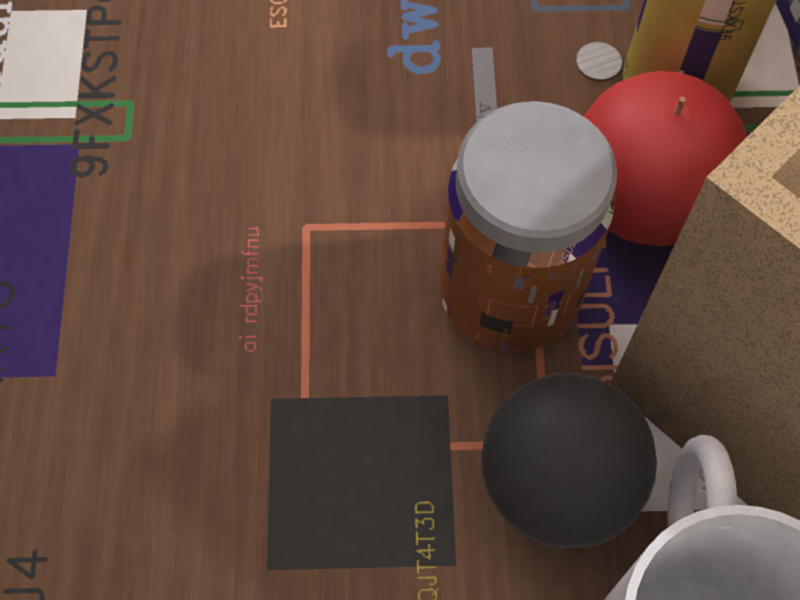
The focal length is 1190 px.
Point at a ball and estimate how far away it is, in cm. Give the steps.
Pixel: (569, 460)
Endpoints: (481, 460), (656, 460)
Apparent size = 656 − 481 = 175 px
True size ≈ 6.5 cm
Depth = focal length × true size / apparent size = 1190 × 6.5 / 175 = 44.2 cm
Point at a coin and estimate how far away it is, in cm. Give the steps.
Pixel: (599, 61)
Endpoints: (576, 62), (621, 62)
Apparent size = 621 − 576 = 45 px
True size ≈ 2.2 cm
Depth = focal length × true size / apparent size = 1190 × 2.2 / 45 = 58.2 cm
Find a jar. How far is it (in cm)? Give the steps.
Pixel: (525, 224)
Endpoints: (447, 201), (599, 251)
Apparent size = √((599 − 447)² + (251 − 201)²) = 160 px
True size ≈ 6.0 cm
Depth = focal length × true size / apparent size = 1190 × 6.0 / 160 = 44.6 cm
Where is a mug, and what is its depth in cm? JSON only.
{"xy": [715, 540], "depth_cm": 41.2}
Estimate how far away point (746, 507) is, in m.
0.38
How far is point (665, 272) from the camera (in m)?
0.41
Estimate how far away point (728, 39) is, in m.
0.50
